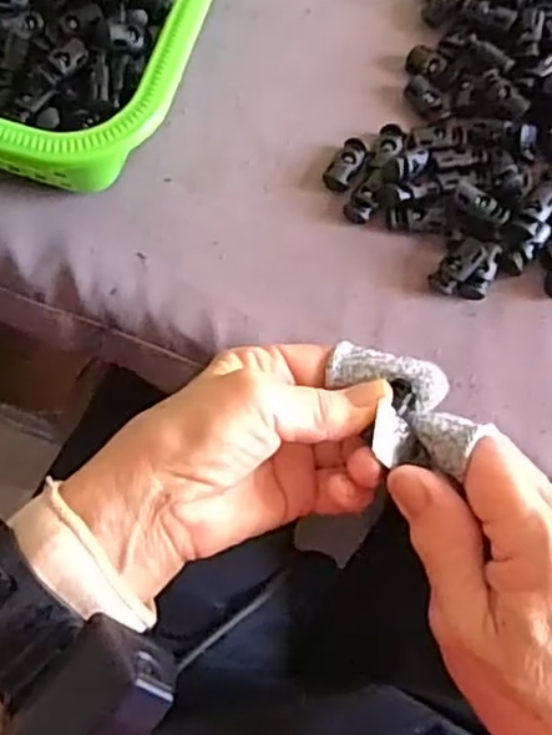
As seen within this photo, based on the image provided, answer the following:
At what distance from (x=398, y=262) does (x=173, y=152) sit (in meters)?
0.12

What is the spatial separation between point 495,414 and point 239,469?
130 mm

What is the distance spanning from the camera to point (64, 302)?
1.144 feet

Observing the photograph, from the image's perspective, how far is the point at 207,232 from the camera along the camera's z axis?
361 mm

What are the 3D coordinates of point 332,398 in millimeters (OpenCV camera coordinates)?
(20, 11, 287)

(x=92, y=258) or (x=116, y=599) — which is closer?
(x=116, y=599)

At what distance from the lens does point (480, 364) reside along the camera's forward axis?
35.1 centimetres

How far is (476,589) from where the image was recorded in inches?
10.52

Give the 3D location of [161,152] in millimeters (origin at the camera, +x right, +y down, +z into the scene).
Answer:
(-57, -106, 370)

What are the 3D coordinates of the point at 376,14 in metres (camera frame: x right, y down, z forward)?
(0.053, -0.189, 0.410)

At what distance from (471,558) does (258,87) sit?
9.86 inches

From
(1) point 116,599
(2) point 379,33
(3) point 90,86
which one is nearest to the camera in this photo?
(1) point 116,599

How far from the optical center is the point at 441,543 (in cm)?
27.3

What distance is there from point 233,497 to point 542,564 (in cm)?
10.6

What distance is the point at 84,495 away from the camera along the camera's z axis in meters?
0.26

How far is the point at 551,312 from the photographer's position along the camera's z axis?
0.36 m

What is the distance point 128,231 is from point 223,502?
5.62 inches

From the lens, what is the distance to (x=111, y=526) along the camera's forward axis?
0.863 feet

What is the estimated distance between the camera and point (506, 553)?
10.30 inches

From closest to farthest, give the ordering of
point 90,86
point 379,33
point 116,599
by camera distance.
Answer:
point 116,599 → point 90,86 → point 379,33

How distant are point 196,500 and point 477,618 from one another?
0.332 ft

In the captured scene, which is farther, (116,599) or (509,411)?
(509,411)

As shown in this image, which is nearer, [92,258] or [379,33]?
[92,258]
